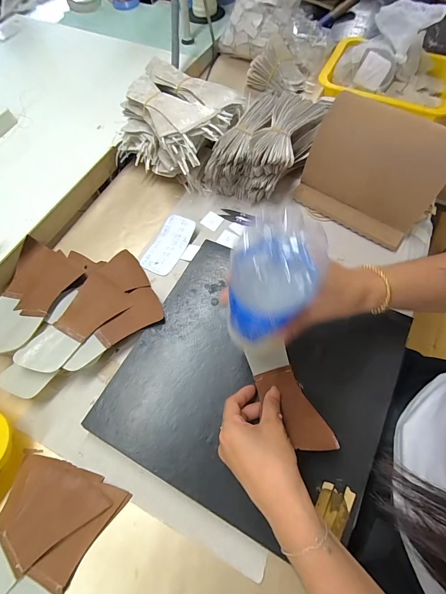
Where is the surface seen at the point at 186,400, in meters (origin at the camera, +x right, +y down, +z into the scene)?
(-0.044, 0.124, 0.369)

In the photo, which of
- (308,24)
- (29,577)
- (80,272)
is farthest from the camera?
(308,24)

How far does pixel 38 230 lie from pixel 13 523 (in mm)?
398

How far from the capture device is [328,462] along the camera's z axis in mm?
337

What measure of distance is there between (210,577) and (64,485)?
183 millimetres

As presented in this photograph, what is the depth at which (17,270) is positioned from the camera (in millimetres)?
478

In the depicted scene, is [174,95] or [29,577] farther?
[174,95]

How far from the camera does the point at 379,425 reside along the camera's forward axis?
355 mm

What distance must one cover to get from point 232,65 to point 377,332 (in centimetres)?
69.2

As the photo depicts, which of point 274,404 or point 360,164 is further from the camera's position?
point 360,164

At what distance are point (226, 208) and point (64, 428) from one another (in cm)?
39.7

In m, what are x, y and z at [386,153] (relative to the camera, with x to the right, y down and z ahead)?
(0.237, -0.208, 0.456)

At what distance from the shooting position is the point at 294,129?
0.50 meters

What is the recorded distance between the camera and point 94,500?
0.34 metres

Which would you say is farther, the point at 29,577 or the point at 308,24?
the point at 308,24

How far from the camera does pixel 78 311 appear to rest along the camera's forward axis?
16.17 inches

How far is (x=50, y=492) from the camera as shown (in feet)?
1.11

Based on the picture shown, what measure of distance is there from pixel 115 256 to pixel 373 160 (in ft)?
1.36

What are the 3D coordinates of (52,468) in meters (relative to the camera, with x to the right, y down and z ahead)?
(-0.196, 0.198, 0.354)

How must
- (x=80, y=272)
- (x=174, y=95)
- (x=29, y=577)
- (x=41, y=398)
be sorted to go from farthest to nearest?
(x=174, y=95) > (x=80, y=272) > (x=41, y=398) > (x=29, y=577)

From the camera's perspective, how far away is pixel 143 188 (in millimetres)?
545

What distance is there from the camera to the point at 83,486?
346mm

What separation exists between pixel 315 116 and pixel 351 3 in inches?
18.98
